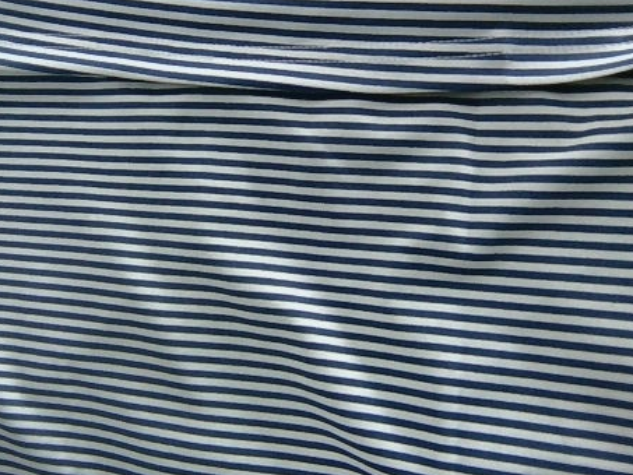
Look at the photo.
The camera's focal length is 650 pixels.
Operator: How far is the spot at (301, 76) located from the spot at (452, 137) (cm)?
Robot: approx 6.8 centimeters
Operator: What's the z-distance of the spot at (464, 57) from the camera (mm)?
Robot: It's 256 millimeters away.
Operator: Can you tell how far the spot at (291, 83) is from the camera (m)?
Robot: I'd say 0.270 meters.
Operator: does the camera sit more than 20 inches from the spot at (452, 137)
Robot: no
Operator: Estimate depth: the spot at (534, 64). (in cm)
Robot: That's 25.2 centimeters.
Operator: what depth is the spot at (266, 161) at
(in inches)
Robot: 11.0 inches from the camera.
